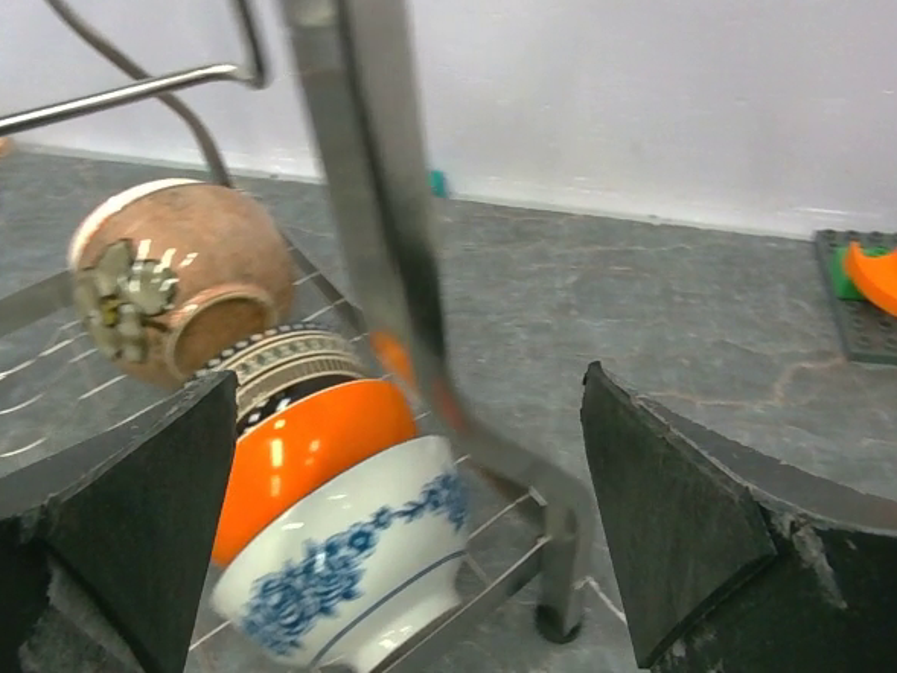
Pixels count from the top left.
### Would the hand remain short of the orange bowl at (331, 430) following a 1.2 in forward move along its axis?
yes

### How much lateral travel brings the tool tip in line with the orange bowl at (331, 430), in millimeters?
left: 33 mm

